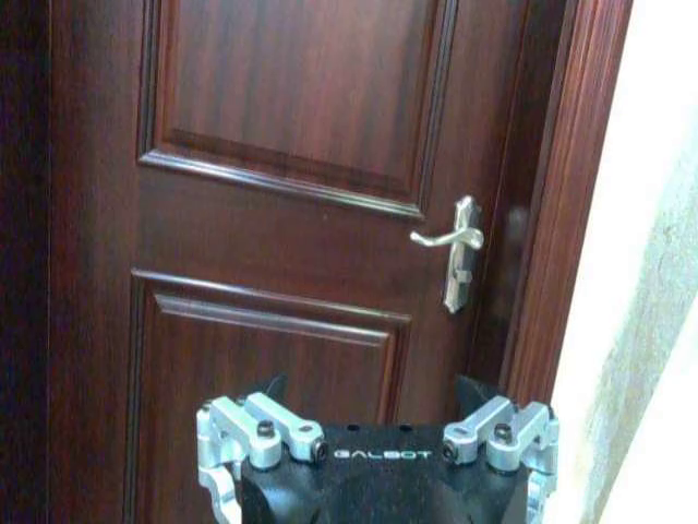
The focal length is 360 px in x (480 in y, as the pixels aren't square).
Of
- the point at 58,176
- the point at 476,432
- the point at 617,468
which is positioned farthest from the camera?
the point at 617,468

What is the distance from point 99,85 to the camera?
53.6 centimetres

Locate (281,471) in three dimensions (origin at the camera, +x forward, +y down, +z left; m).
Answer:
(0.136, 0.059, 0.028)

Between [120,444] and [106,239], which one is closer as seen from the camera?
[106,239]

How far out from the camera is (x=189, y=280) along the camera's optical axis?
593 millimetres

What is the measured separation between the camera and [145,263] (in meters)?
0.581

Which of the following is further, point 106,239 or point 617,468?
point 617,468

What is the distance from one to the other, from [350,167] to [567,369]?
43.2cm

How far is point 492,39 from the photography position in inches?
23.33

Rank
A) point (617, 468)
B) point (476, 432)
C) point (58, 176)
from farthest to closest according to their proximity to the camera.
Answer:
point (617, 468)
point (58, 176)
point (476, 432)

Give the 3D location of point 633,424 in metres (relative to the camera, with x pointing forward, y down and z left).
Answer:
(0.610, 0.204, -0.474)

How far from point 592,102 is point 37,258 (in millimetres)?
826

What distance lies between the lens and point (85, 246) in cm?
56.5

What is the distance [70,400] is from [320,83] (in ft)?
1.886

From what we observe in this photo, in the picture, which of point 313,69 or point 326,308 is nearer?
point 313,69

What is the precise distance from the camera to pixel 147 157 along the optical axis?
55.9cm

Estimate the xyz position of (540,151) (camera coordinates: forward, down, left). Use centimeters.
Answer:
(53.2, -12.7, -27.5)

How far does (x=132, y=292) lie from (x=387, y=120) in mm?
470

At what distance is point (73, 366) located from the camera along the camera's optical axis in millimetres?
591

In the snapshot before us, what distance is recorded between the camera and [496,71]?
1.972 feet

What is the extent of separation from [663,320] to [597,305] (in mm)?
124

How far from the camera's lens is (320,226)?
23.80 inches

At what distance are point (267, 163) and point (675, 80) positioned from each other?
0.624 m
